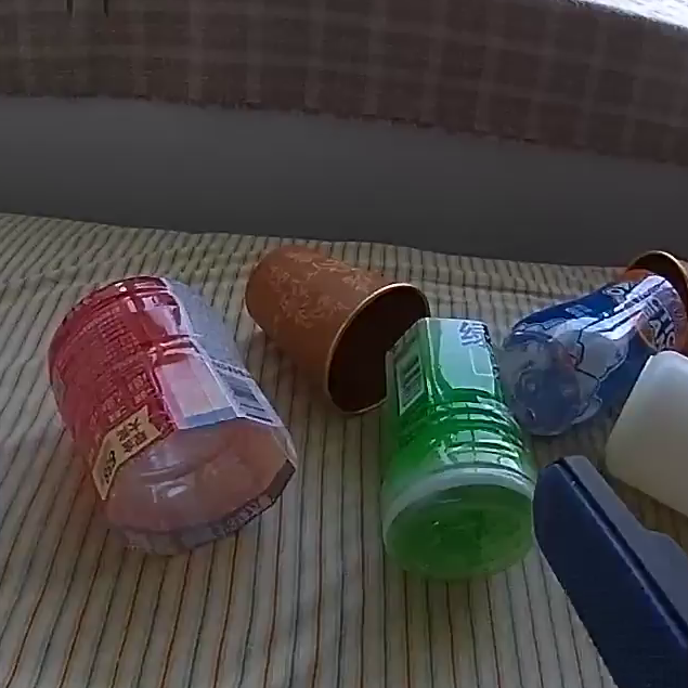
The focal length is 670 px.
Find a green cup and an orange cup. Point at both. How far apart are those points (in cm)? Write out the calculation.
Green cup: at (455, 463), depth ≈ 23.3 cm
Orange cup: at (329, 327), depth ≈ 31.1 cm
Gap in the image plane ≈ 5.9 cm
Depth gap = 31.1 − 23.3 = 7.8 cm
Total distance = √(gap in the image plane² + depth gap²) = √(5.9² + 7.8²) = 9.8 cm
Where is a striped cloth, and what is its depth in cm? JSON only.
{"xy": [144, 667], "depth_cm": 21.5}
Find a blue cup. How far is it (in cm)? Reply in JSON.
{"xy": [591, 360], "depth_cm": 29.7}
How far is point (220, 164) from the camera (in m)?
0.563
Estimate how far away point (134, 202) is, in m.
0.584
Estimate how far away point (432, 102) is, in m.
0.524
